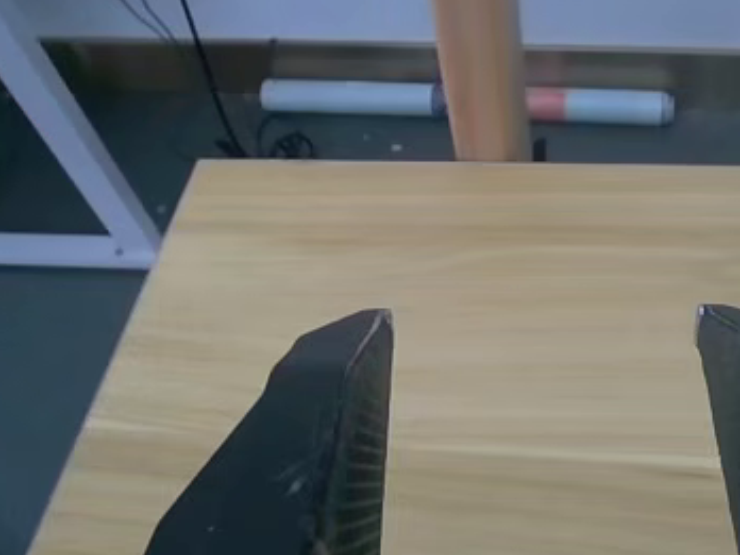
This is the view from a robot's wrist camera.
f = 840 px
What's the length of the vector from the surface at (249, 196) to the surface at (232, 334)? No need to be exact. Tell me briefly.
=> About 56 millimeters, straight-line.
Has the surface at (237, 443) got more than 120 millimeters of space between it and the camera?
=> No.
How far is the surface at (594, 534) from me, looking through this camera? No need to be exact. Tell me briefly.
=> Somewhere near 193 millimeters.
